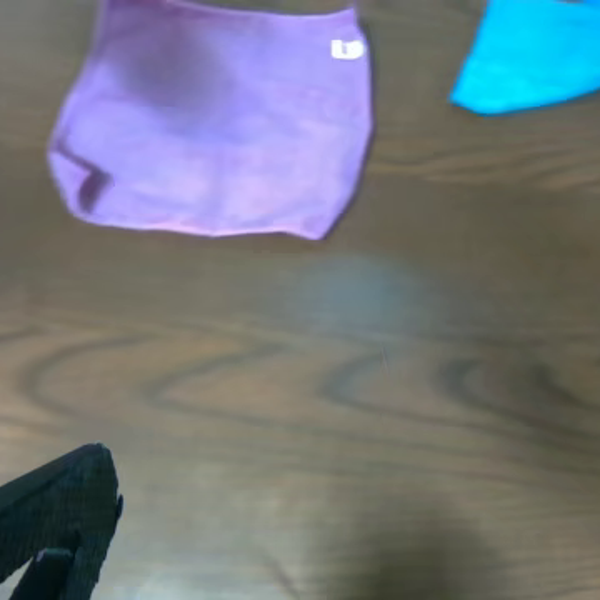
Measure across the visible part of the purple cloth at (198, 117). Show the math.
Actual size ≈ 30.2 cm
Edges: (62, 111), (370, 126)
Size in the image = √((370 − 62)² + (126 − 111)²) = 308 px
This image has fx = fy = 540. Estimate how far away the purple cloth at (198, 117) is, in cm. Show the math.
Depth = focal length × actual size ÷ size in the image = 540 × 30.2 ÷ 308 = 52.9 cm
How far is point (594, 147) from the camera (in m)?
0.547
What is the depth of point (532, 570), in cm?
37.5
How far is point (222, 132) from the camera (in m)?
0.525
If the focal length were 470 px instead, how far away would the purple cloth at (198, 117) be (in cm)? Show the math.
Depth = focal length × actual size ÷ size in the image = 470 × 30.2 ÷ 308 = 46.1 cm
